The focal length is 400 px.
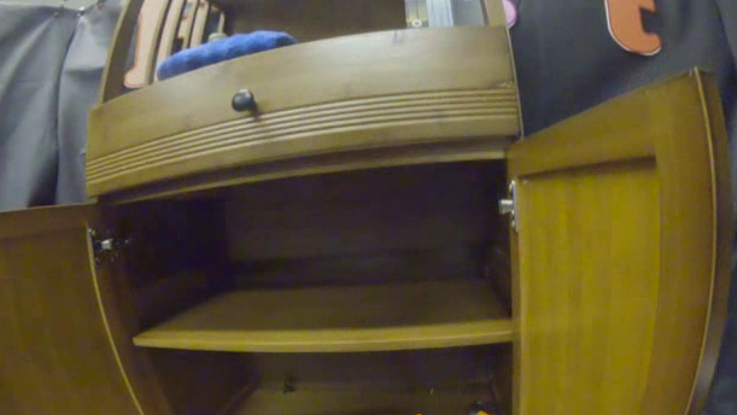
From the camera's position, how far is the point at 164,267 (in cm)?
56.8

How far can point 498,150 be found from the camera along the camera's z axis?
0.367m

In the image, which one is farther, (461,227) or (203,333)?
(461,227)

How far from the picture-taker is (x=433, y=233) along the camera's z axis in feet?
2.224

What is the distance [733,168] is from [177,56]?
1.145 m

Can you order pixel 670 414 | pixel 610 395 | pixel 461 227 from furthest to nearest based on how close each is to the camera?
pixel 461 227
pixel 610 395
pixel 670 414

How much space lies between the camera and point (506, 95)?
14.15 inches

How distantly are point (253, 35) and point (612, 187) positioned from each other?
1.480ft

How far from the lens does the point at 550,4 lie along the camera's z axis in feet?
2.567

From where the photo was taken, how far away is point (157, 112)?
424 millimetres

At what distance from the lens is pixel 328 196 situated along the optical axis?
71.5 centimetres

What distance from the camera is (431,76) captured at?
14.71 inches

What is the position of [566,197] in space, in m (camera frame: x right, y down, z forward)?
(0.136, -0.011, 0.243)

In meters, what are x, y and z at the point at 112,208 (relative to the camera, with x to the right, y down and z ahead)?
(-0.360, -0.014, 0.455)

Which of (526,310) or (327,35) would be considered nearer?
(526,310)

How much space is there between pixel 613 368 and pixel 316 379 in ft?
2.399

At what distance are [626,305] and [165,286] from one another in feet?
2.043

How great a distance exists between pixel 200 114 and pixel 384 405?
0.649 meters

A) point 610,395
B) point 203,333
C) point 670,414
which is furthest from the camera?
point 203,333

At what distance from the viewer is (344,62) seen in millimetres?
390

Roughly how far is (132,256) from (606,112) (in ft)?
1.924

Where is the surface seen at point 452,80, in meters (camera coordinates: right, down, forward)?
(0.080, -0.150, 0.370)

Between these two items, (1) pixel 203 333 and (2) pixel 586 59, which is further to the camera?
(2) pixel 586 59
